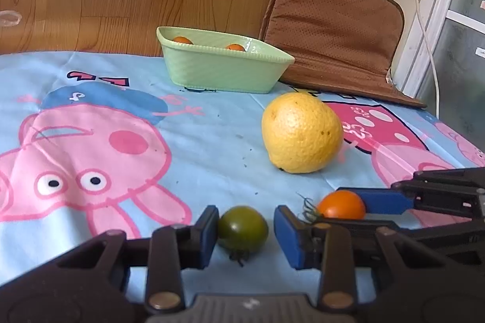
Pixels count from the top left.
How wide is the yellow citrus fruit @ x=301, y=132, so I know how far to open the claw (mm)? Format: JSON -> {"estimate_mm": 61}
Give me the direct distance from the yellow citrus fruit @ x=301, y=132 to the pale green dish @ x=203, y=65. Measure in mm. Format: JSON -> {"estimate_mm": 173}
